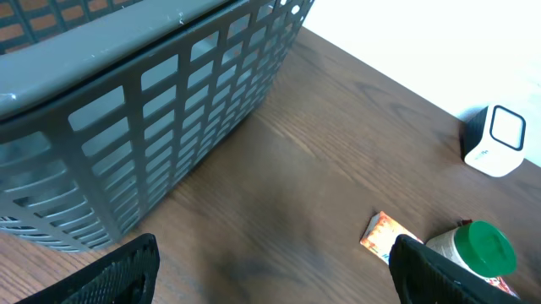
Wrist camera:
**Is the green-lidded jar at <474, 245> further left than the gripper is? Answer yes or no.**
no

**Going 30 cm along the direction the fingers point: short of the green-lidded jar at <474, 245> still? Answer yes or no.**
no

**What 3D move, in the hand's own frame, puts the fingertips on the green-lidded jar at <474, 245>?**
right by 24.4 cm, down by 17.3 cm, forward by 17.5 cm

